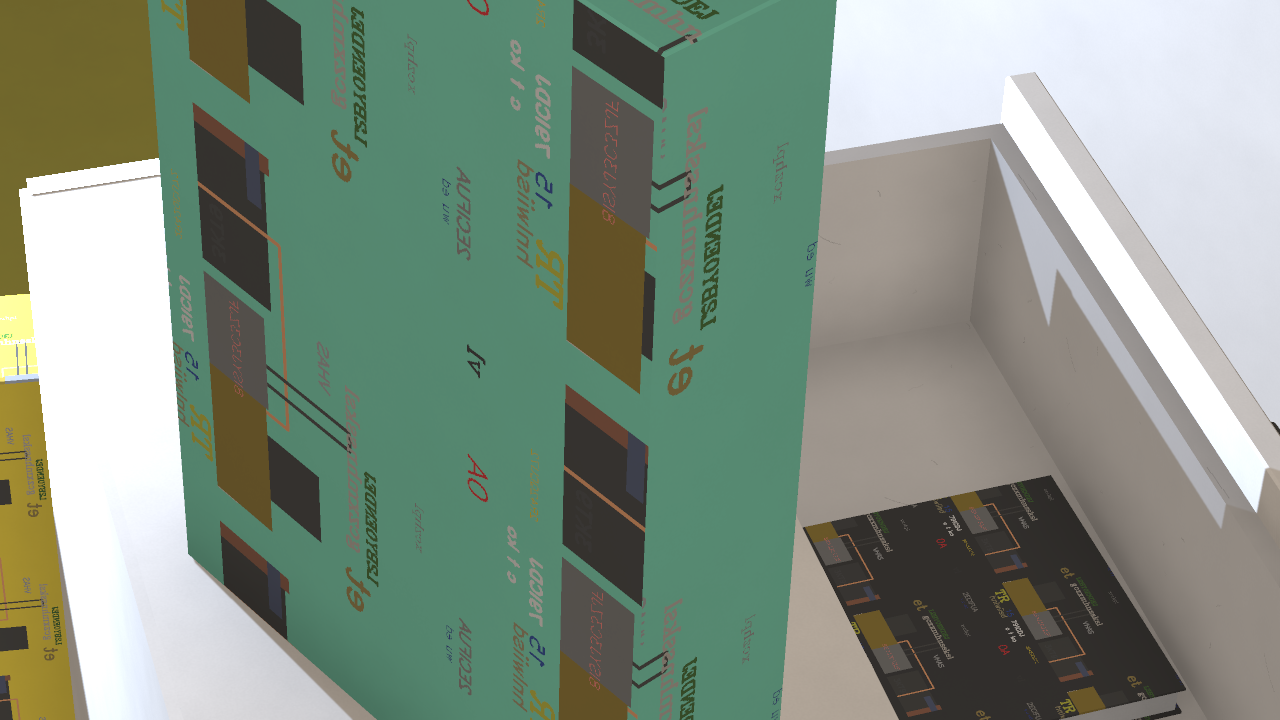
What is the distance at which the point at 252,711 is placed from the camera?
1.04 metres

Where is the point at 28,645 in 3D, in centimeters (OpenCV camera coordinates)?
(-24.8, 11.6, 141.2)

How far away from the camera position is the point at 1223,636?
3.912ft

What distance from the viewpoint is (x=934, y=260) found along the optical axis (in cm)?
135.8

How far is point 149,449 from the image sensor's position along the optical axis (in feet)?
3.70

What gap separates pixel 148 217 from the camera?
1221mm

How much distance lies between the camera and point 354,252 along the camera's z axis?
92.7 centimetres

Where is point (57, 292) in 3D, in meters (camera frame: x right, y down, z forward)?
(-0.199, -0.023, 1.187)

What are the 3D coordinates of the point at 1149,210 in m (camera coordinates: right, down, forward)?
(0.241, -0.071, 1.645)

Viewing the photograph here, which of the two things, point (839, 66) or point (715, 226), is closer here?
point (715, 226)

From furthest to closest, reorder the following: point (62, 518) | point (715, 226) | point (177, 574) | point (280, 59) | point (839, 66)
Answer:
1. point (839, 66)
2. point (62, 518)
3. point (177, 574)
4. point (280, 59)
5. point (715, 226)

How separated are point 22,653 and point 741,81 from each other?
0.69m

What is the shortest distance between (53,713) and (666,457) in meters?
0.64

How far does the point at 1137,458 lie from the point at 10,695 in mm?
485

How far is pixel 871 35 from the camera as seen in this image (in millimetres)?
1739

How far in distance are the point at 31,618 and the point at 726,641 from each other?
546 mm

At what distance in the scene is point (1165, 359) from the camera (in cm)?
122.1

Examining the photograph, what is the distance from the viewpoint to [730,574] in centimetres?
91.3

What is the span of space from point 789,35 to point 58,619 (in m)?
0.68

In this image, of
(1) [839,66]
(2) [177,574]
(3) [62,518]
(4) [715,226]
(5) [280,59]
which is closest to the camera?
(4) [715,226]

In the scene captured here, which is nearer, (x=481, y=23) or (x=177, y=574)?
(x=481, y=23)

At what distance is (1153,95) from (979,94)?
115 millimetres
